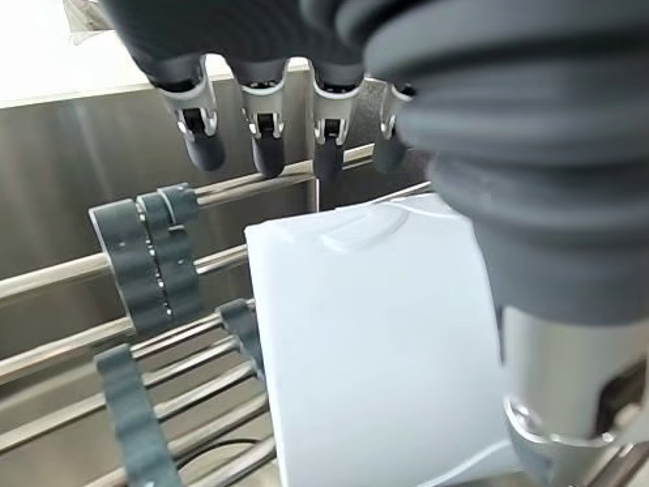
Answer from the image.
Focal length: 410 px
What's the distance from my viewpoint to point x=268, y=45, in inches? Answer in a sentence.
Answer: Point x=268, y=45 sits 3.2 in from the camera.
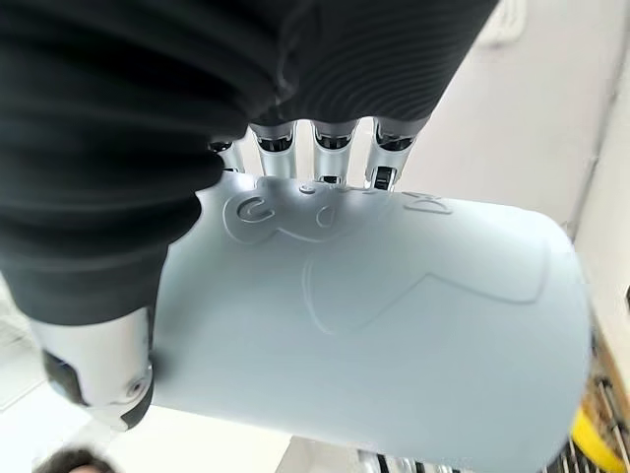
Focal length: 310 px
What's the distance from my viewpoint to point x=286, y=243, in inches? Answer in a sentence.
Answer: Point x=286, y=243 sits 3.8 in from the camera.
